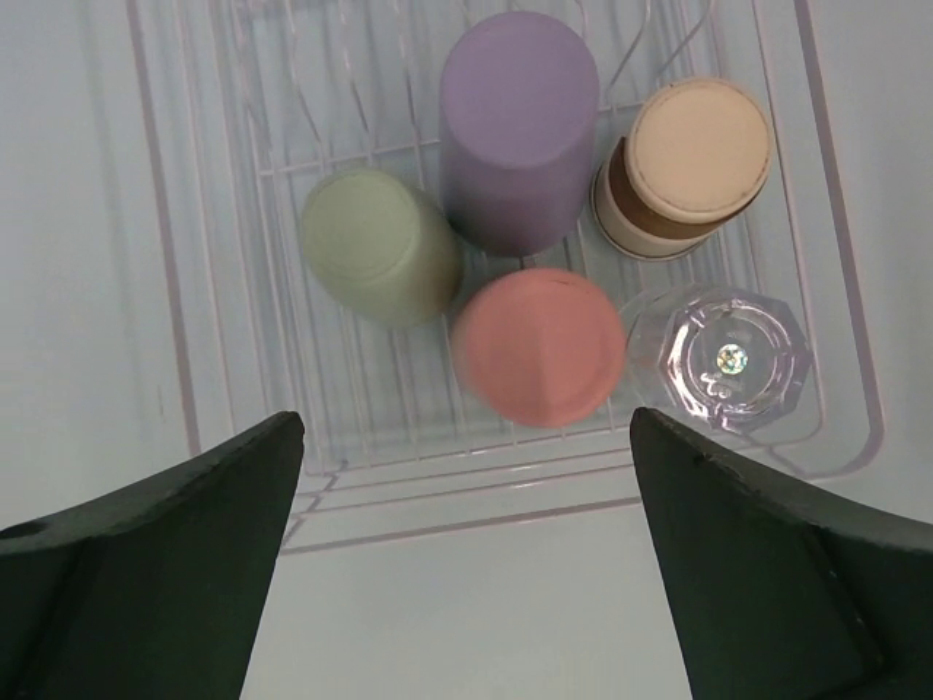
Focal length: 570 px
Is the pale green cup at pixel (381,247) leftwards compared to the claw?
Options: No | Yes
Yes
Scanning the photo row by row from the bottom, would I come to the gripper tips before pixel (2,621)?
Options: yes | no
no
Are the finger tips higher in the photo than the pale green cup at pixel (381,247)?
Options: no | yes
no
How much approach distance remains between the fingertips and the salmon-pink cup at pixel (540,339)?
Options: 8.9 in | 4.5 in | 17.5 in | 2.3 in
2.3 in
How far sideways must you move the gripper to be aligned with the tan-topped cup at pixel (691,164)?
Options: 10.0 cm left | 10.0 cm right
10.0 cm right
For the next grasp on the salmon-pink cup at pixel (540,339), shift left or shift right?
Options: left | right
right
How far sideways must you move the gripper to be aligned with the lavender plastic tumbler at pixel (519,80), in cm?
2.0 cm right
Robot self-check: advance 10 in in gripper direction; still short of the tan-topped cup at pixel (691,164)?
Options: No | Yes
No
